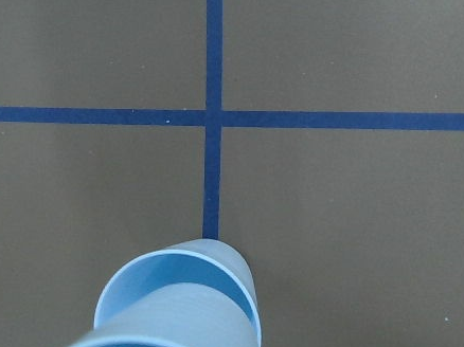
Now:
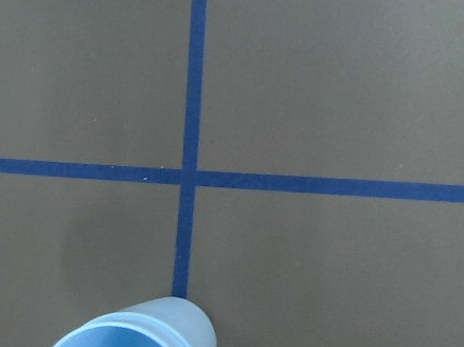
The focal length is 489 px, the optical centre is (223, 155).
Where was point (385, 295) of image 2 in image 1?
[420, 228]
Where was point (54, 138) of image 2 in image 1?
[70, 83]
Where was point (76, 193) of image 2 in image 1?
[97, 139]
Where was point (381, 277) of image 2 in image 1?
[416, 210]
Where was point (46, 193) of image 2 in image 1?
[65, 141]
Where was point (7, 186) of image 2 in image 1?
[24, 136]
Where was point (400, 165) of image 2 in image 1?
[434, 95]
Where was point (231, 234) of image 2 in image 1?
[261, 174]
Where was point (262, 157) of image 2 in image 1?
[290, 93]
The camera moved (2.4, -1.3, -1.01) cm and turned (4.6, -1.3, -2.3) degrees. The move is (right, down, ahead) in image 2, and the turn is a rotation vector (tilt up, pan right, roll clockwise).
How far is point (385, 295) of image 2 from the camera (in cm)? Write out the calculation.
In image 1: (420, 228)
Lens distortion: small
Corrected for the turn = (420, 228) rotated by (-4.6, 1.3, 2.3) degrees = (432, 278)
Disparity in x = 432 - 385 = 47 px
Pixels from centre = 432 - 223 = 209 px
Depth = (focal length * move right - pixels from centre * move ahead) / disparity = (489 * 2.4 - 209 * (-1.01)) / 47 = (1173.6 - (-211.09)) / 47 = 1384.69 / 47 = 29.5 cm
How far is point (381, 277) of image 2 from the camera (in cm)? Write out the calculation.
In image 1: (416, 210)
Lens distortion: small
Corrected for the turn = (416, 210) rotated by (-4.6, 1.3, 2.3) degrees = (428, 259)
Disparity in x = 428 - 381 = 47 px
Pixels from centre = 428 - 223 = 205 px
Depth = (focal length * move right - pixels from centre * move ahead) / disparity = (489 * 2.4 - 205 * (-1.01)) / 47 = (1173.6 - (-207.05)) / 47 = 1380.65 / 47 = 29.4 cm
